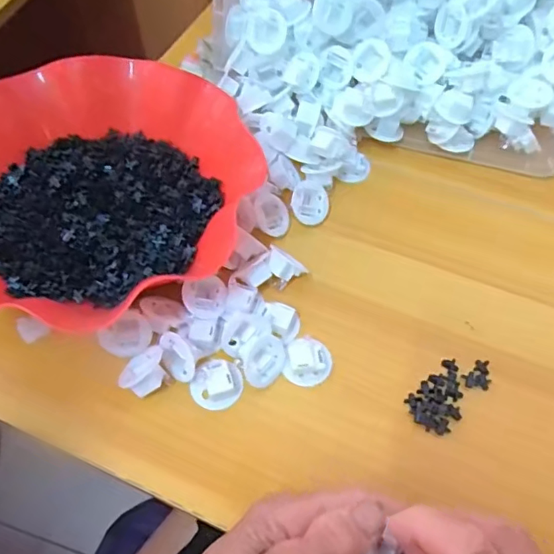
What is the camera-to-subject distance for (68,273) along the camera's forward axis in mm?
355

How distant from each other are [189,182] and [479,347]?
232 millimetres

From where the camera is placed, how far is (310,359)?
33.3 centimetres

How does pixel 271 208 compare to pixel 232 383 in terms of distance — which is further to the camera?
pixel 271 208

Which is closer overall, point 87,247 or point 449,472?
point 449,472

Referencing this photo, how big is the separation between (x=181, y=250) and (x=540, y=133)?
303 mm

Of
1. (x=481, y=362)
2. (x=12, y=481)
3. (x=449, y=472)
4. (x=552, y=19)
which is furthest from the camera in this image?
(x=12, y=481)

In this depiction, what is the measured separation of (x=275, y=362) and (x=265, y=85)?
227 mm

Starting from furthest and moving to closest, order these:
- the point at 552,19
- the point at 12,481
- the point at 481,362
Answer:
the point at 12,481, the point at 552,19, the point at 481,362

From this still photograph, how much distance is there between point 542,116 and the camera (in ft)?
1.352

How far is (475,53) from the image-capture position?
0.419m

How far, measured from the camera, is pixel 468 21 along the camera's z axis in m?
0.397

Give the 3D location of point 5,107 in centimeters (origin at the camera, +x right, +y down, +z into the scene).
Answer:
(-18.8, -11.7, 36.9)

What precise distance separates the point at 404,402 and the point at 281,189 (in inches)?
7.10

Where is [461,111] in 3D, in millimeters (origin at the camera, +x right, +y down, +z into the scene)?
(139, -125, 402)

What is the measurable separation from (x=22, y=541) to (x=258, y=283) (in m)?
0.608

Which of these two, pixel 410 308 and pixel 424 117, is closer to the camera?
pixel 410 308

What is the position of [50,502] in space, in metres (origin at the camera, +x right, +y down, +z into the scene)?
(-0.317, 0.315, 0.745)

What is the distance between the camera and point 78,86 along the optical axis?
0.391 metres

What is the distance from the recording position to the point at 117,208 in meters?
0.383

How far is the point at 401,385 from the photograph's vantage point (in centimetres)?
33.6

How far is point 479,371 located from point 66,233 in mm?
285

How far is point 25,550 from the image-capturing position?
725 millimetres
